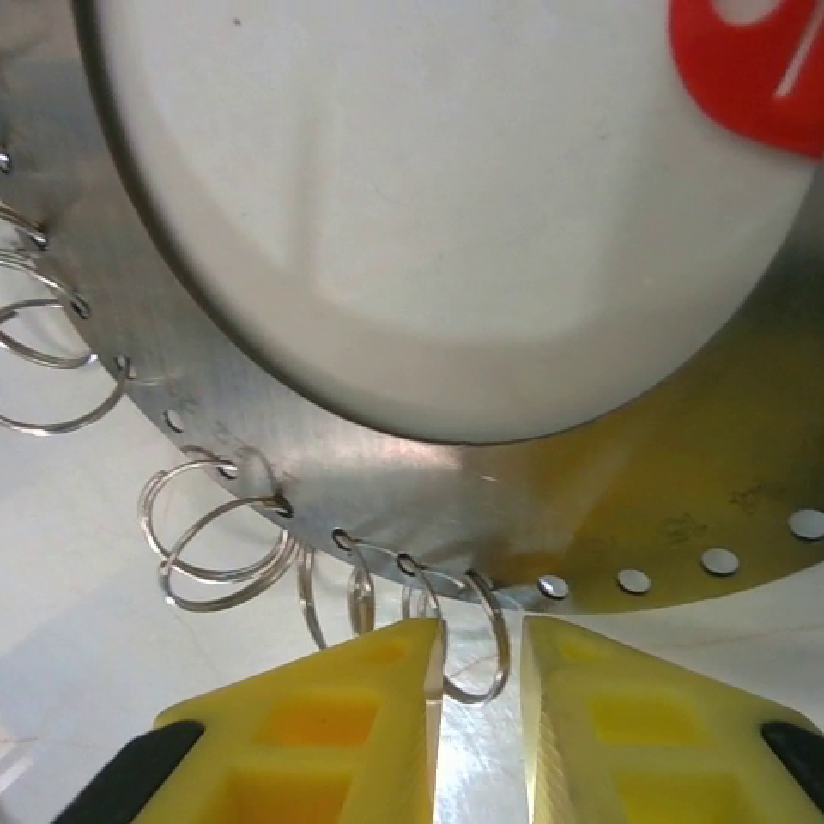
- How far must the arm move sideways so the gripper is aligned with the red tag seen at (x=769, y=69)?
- It's 0.024 meters right.
